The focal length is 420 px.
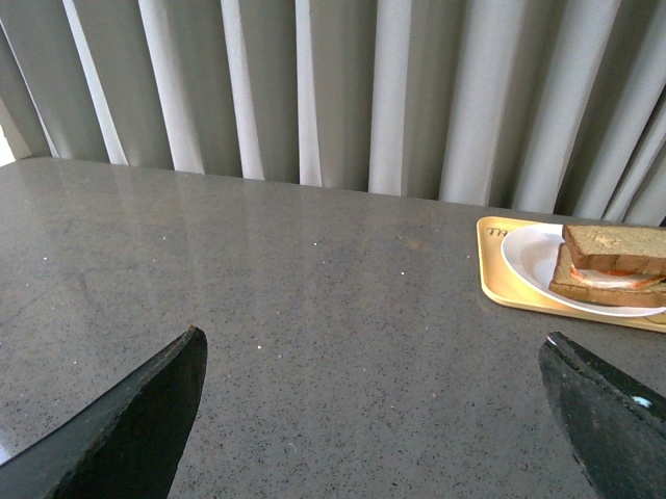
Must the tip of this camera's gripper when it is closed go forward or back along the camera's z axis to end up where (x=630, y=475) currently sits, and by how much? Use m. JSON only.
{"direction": "back", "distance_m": 0.028}

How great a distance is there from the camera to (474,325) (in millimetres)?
459

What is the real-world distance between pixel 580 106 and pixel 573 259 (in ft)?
0.86

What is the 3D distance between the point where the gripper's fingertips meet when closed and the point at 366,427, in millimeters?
277

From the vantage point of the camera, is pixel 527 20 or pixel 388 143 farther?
pixel 388 143

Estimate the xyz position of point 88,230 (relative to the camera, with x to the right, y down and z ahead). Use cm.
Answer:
(-38.3, -3.9, 64.7)

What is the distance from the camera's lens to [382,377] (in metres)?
0.40

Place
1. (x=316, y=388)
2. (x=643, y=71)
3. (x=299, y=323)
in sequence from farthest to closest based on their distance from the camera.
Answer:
1. (x=643, y=71)
2. (x=299, y=323)
3. (x=316, y=388)

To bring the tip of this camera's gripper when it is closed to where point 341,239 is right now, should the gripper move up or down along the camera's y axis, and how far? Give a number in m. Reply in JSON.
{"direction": "up", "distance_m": 0.044}

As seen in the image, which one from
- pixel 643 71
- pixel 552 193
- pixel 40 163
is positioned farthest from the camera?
pixel 40 163

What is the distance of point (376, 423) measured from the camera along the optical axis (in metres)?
0.35

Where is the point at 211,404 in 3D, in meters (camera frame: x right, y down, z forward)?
(-0.107, 0.133, 0.366)

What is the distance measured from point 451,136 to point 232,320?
0.47 metres

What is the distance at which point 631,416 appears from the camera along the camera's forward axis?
0.239 ft

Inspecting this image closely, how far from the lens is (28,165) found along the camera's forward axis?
0.90 m

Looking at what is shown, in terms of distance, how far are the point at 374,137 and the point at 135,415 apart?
0.68m

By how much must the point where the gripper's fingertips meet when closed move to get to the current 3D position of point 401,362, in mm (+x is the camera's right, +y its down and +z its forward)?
(59, 85, 311)

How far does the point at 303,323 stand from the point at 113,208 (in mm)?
456

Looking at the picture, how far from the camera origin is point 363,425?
1.148ft

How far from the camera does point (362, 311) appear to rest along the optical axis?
479 mm

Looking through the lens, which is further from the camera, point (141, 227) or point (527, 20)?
point (141, 227)

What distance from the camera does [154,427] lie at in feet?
0.25

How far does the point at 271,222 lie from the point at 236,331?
25.9cm

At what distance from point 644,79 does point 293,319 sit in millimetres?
566

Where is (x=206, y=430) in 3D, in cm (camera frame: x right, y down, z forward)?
(-10.5, 14.7, 34.3)

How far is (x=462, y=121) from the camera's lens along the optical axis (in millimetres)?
656

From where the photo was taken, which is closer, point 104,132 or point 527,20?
point 527,20
